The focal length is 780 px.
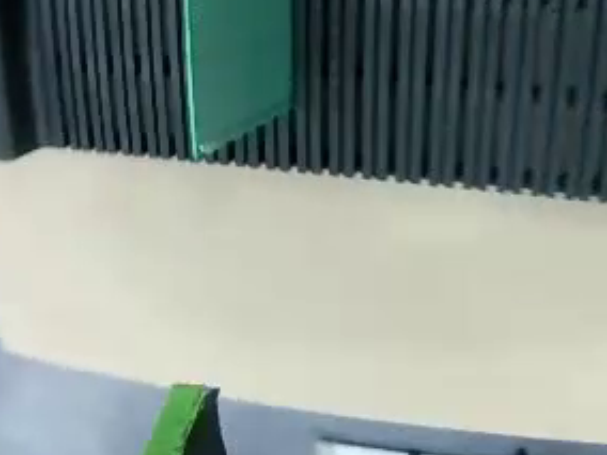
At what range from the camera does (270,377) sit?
45.7 centimetres

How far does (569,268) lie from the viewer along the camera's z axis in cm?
36.7

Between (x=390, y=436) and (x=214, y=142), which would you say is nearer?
(x=214, y=142)

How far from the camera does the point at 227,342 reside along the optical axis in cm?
45.4

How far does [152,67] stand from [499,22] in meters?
0.166

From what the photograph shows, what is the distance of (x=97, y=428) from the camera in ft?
6.152

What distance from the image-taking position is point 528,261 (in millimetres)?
372

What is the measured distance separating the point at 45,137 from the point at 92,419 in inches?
63.21

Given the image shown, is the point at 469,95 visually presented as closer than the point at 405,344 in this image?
Yes

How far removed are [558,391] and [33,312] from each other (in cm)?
33.3

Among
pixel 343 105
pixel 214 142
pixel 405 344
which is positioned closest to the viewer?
pixel 214 142

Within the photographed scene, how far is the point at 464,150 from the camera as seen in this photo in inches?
13.47

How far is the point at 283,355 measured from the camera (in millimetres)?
447

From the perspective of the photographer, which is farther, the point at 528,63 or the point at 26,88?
the point at 26,88

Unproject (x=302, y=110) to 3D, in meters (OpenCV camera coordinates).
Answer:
(-0.001, -0.054, 0.355)

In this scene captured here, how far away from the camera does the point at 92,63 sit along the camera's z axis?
0.374 metres

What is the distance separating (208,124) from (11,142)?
0.139 m

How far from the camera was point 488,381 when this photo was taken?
1.365ft

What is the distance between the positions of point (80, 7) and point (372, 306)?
0.216 metres

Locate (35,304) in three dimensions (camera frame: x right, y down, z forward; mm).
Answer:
(-178, 51, 490)

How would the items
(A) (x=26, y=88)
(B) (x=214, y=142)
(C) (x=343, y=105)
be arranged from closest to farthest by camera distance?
(B) (x=214, y=142), (C) (x=343, y=105), (A) (x=26, y=88)

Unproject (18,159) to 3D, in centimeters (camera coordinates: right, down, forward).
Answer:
(-16.0, -3.6, 41.2)

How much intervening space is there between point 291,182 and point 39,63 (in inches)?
5.74
